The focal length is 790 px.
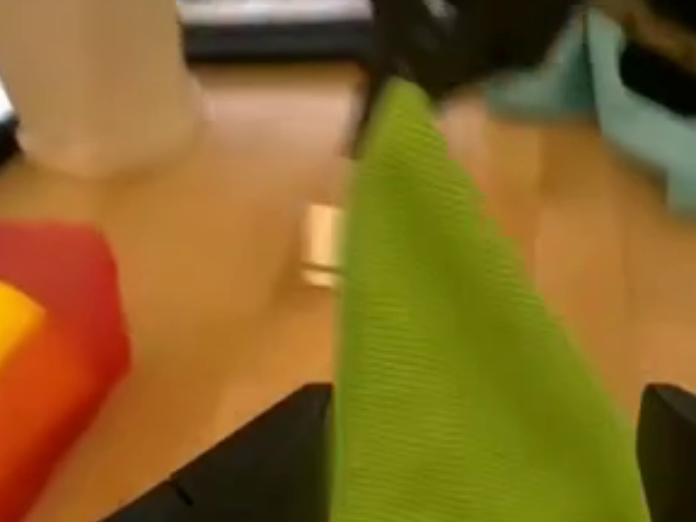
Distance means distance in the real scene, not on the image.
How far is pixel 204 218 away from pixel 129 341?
122 mm

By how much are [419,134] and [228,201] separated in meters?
0.327

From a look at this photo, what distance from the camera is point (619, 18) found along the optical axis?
22.7cm

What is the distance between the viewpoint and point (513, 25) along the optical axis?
0.702 ft

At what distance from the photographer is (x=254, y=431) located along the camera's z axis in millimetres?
89

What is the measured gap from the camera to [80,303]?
36.3 centimetres

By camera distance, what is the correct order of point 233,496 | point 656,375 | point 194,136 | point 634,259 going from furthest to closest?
1. point 194,136
2. point 634,259
3. point 656,375
4. point 233,496

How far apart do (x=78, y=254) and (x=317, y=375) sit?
0.400ft

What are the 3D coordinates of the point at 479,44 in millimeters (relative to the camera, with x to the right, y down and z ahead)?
(36, -59, 213)

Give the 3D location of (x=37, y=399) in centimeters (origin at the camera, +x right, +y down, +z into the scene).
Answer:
(-12.8, 5.8, 33.5)

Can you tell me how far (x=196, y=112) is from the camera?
58.8 cm

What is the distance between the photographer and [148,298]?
1.441ft

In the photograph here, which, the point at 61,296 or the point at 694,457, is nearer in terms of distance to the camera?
the point at 694,457

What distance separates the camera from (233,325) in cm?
41.0

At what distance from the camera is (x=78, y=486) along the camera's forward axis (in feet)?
1.105

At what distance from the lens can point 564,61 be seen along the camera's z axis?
531 millimetres

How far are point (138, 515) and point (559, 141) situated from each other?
1.604 feet

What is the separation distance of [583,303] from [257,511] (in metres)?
0.339

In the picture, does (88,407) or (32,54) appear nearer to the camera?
(88,407)

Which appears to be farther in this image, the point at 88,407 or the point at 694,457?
the point at 88,407

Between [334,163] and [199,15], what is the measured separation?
294 mm

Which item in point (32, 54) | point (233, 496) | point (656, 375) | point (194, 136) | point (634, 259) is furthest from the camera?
point (194, 136)

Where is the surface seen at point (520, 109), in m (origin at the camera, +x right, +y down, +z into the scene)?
(0.124, -0.107, 0.554)
